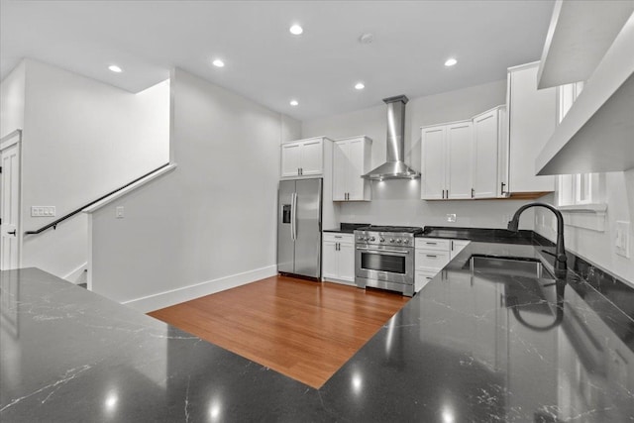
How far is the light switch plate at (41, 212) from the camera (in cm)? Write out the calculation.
Endpoints: (30, 211), (56, 211)
Physical size ≈ 29.4 cm
Size in the image = 56 − 30 = 26 px
Focal length ≈ 280 px
Distance = focal length × physical size / size in the image = 280 × 29.4 / 26 = 316.6 cm
